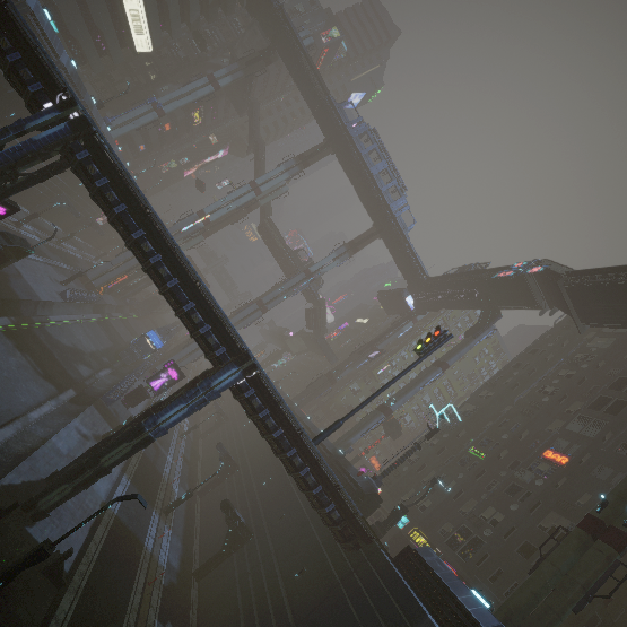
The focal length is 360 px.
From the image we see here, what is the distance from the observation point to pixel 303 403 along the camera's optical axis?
57567 mm

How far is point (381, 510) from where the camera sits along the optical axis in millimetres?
38027

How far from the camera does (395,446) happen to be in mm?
75121

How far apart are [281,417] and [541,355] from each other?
3860cm

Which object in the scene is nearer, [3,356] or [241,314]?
[3,356]

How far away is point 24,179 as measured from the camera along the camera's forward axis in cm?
1791

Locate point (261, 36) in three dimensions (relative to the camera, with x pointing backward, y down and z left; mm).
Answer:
(-56500, -42068, 7940)

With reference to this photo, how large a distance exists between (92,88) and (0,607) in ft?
233

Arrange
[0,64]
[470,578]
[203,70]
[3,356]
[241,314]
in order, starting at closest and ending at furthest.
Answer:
[0,64] < [3,356] < [470,578] < [241,314] < [203,70]

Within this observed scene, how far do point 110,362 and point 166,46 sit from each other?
180ft

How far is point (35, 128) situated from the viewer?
16021 millimetres

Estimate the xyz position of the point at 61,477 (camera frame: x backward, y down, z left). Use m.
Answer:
(-16.24, 7.49, 11.47)

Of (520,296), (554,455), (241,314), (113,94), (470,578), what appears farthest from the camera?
(113,94)

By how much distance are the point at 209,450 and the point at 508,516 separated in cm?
3669

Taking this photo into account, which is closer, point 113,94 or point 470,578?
point 470,578

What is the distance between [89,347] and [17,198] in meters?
21.6

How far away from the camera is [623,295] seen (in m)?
28.2

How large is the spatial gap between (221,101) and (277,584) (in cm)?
7968

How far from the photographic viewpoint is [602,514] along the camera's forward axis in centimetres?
1919

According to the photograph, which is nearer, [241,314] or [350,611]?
[350,611]

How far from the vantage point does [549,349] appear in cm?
4391

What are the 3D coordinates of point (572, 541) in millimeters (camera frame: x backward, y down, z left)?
(-18824, 12166, -13747)

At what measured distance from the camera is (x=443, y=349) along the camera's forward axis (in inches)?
3078
